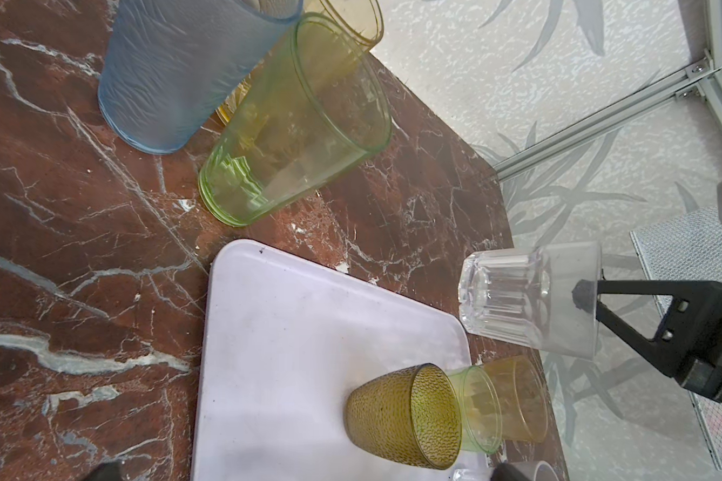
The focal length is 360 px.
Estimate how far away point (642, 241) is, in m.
0.611
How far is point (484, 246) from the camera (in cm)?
68.1
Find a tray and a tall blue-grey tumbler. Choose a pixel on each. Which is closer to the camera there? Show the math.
Tray: pixel (306, 330), depth ~ 32.4 cm
Tall blue-grey tumbler: pixel (205, 11), depth ~ 17.2 cm
Depths: 17.2 < 32.4
Answer: tall blue-grey tumbler
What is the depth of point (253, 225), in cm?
32.1
